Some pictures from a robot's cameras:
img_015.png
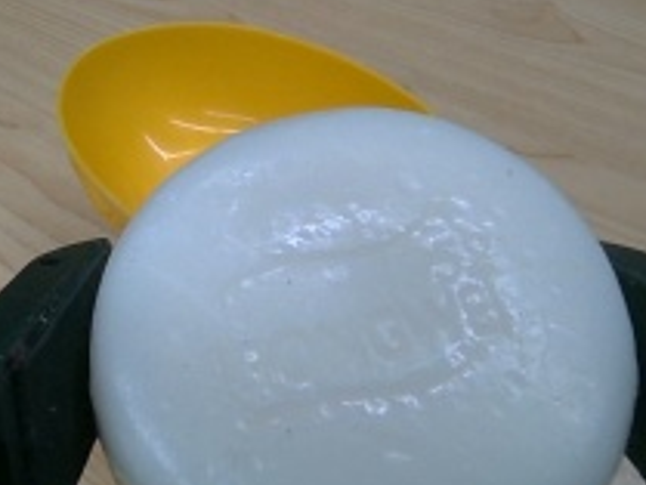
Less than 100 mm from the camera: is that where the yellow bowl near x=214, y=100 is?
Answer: no
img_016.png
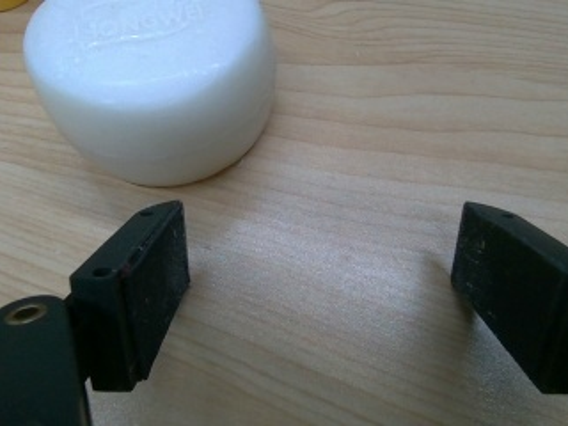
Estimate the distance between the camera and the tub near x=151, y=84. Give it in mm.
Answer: 90 mm
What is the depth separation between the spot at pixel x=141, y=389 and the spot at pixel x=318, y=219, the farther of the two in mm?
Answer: 21 mm
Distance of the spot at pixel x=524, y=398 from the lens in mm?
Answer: 91 mm
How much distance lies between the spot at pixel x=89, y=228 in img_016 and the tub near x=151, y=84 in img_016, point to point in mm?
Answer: 49 mm
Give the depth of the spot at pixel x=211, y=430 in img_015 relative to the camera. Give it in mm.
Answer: 69 mm
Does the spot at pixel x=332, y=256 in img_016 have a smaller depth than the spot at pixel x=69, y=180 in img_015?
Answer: yes
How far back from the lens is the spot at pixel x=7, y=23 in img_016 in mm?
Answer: 156 mm
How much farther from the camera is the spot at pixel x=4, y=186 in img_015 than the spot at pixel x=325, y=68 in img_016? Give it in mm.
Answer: 95 mm
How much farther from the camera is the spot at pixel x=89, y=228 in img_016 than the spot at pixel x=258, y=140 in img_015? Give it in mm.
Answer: 28 mm
